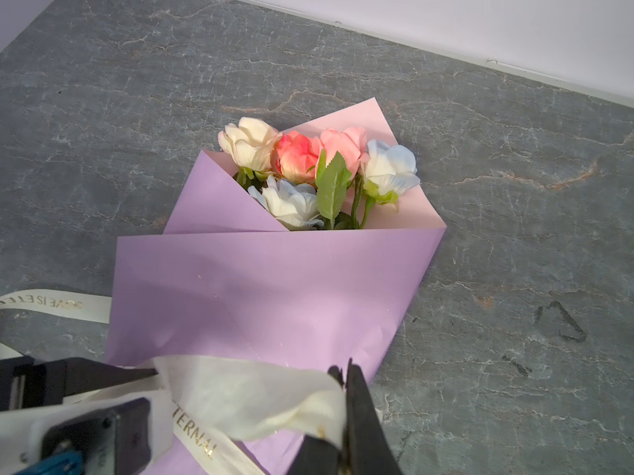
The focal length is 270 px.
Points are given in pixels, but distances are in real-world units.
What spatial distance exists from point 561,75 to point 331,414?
1.616ft

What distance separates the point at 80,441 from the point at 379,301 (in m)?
0.195

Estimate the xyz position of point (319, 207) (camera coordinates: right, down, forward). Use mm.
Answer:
(4, -27, 249)

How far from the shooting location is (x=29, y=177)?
391 mm

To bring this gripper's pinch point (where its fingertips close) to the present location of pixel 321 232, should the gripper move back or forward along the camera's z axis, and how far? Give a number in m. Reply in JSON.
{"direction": "forward", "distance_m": 0.142}

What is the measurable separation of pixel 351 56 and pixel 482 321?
0.376 meters

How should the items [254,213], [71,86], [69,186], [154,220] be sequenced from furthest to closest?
[71,86] > [69,186] > [154,220] > [254,213]

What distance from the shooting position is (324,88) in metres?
0.374

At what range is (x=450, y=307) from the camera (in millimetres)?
269

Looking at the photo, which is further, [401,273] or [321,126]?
[321,126]

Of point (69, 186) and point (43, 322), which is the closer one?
point (43, 322)

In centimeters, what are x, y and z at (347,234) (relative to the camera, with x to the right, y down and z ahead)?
(2.9, -0.3, 23.5)

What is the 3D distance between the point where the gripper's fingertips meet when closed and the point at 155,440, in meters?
0.121

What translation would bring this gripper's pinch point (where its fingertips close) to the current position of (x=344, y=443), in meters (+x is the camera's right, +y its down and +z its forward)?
(-0.002, -0.001, -0.030)

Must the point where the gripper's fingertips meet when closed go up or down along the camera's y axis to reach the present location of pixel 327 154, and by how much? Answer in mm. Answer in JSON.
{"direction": "up", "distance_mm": 122}

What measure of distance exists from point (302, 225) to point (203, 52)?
13.81 inches

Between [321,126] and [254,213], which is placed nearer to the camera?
[254,213]

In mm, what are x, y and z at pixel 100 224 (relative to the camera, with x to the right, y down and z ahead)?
(-261, -16, 354)

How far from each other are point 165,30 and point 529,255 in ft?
1.997

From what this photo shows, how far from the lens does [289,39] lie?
0.410m

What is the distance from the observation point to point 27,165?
0.397 m

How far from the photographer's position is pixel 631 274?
25.2 centimetres

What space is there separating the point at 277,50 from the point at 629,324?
0.539 metres

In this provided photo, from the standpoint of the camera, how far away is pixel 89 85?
0.431 m

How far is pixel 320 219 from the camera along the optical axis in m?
0.258

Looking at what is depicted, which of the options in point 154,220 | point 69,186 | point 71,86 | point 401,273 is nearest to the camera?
point 401,273

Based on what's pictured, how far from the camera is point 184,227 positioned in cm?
29.3
